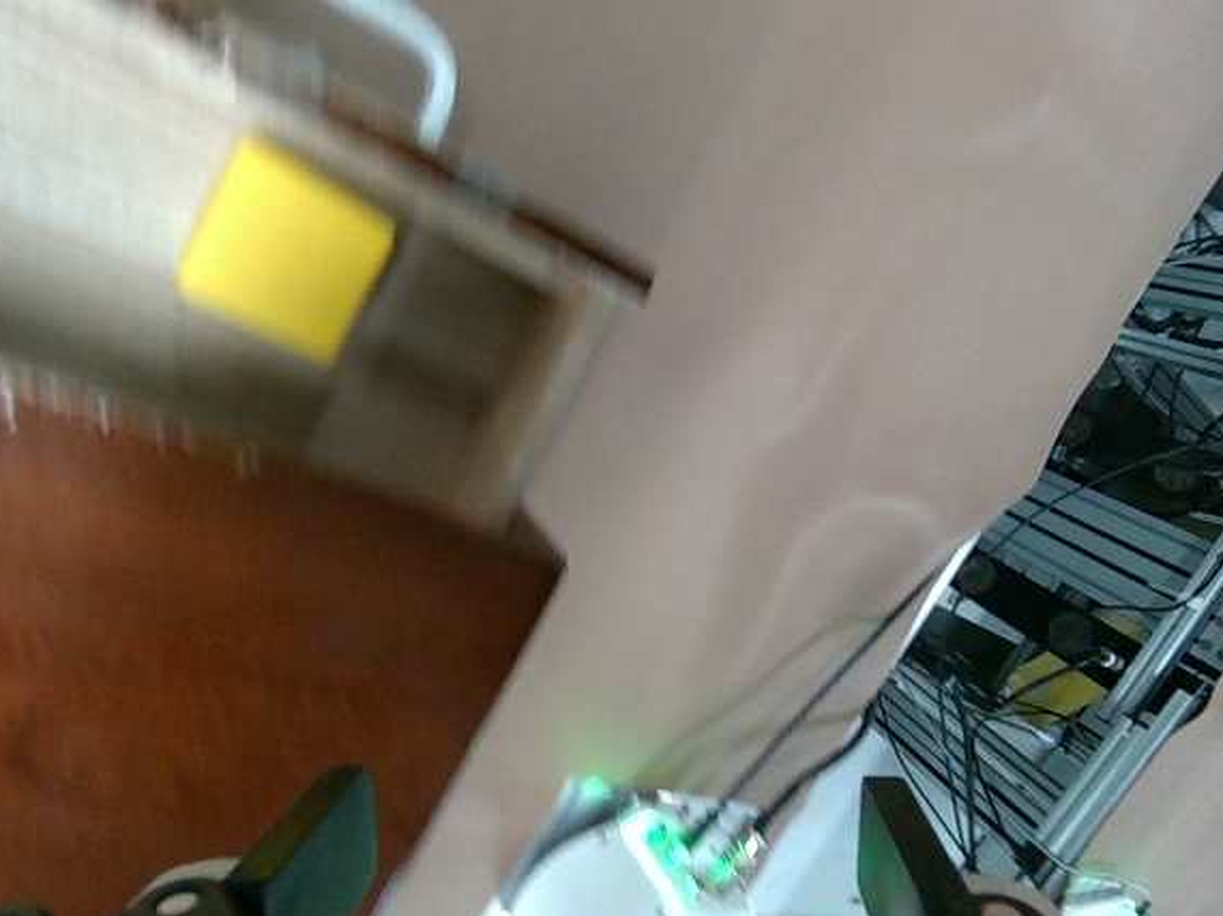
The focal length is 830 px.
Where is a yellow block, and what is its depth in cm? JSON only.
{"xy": [286, 252], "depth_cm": 25.5}
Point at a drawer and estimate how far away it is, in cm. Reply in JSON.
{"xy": [123, 247], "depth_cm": 36.4}
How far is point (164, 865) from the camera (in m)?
0.28
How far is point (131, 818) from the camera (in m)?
0.27
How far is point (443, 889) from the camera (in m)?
0.62
